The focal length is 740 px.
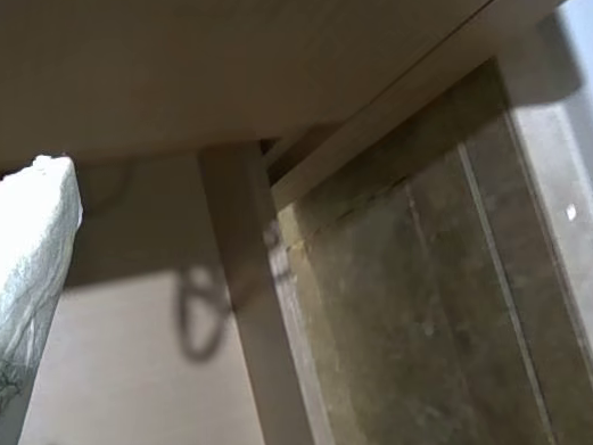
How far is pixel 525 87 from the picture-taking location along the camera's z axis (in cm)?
52.4

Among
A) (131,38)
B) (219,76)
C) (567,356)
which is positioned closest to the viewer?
(131,38)

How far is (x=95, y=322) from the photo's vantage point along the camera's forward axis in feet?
2.28

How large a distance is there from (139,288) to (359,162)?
0.25m

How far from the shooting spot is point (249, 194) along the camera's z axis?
681mm

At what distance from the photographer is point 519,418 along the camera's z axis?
22.16 inches

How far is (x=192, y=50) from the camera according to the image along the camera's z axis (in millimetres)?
377

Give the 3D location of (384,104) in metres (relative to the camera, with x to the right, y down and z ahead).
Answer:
(0.066, -0.089, 0.553)

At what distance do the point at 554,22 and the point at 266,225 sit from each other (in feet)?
0.96

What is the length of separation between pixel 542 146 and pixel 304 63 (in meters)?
0.19

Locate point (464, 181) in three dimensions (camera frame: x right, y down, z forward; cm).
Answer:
(13.2, -3.2, 57.6)

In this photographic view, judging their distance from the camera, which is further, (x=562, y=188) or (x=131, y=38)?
(x=562, y=188)

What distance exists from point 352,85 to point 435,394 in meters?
0.31

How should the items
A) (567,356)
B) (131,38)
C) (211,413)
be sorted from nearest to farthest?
(131,38)
(567,356)
(211,413)

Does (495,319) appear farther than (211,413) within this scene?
No

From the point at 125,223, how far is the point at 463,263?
13.24 inches

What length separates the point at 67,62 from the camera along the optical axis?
35.5 cm

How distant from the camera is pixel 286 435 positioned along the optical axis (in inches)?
26.75

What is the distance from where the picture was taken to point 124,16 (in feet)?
1.06

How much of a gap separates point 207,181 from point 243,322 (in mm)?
149

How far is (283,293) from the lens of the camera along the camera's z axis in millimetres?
655

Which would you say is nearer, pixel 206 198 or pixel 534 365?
pixel 534 365

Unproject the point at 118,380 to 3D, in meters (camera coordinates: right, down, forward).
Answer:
(-0.167, 0.148, 0.690)
